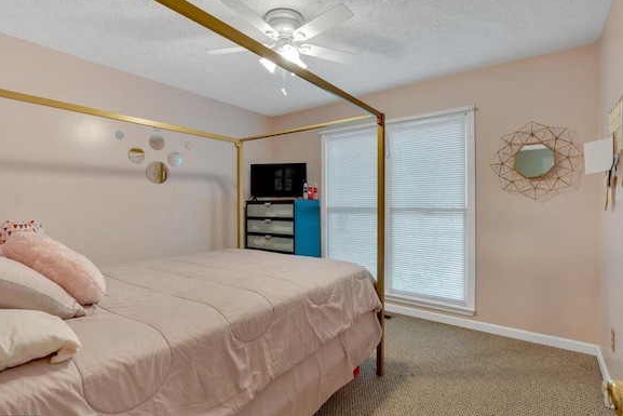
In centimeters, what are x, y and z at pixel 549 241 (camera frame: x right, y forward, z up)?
(198, 261, -28)

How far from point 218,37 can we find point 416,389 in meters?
2.83

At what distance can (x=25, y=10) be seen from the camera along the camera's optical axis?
6.69 feet

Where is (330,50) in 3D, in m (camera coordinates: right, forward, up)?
(0.13, 2.16, 1.08)

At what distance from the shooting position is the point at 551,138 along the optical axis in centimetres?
258

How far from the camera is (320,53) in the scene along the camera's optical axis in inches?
88.0

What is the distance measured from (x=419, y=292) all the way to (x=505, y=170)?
1.45 m

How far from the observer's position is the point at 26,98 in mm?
1899

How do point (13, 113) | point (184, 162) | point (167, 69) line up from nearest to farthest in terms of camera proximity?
point (13, 113), point (167, 69), point (184, 162)

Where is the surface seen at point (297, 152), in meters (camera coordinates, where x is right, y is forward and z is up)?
(-0.18, 4.23, 0.73)

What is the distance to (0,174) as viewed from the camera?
2.27 meters

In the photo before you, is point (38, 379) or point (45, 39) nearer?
point (38, 379)

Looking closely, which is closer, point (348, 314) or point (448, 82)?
point (348, 314)

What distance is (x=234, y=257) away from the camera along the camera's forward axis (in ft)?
7.93

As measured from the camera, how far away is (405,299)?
11.1 ft

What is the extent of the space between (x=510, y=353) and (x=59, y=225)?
145 inches

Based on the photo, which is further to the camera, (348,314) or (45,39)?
(45,39)

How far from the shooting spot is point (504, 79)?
2.80 metres

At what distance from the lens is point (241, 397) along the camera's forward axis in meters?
1.14

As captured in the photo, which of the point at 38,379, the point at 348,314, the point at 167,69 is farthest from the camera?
the point at 167,69

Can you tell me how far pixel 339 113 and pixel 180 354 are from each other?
11.2ft

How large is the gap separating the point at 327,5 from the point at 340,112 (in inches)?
76.5

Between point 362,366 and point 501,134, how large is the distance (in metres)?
2.31
